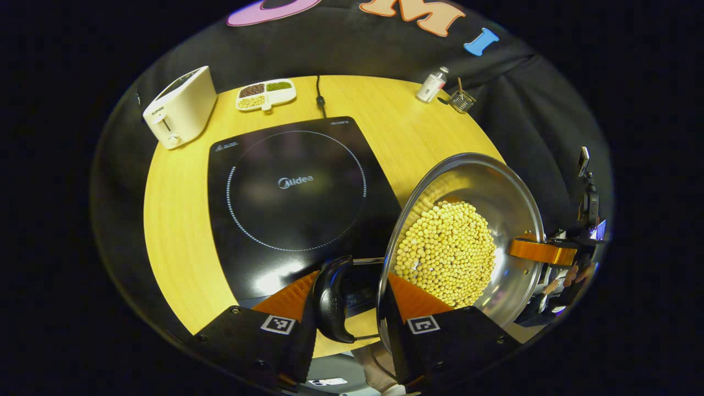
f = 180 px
### What's the distance to the point at x=437, y=150 from the camera position?
Approx. 39.1 centimeters

### Given the point at x=268, y=267 and the round steel pot at x=495, y=220, return the one farther from the camera.
The round steel pot at x=495, y=220

### Between the point at x=267, y=122 and the point at x=296, y=254, which is further from where the shot was taken?
The point at x=267, y=122

### How far is the point at x=240, y=269 from me, looking through this camera?
Approx. 16.3 centimeters

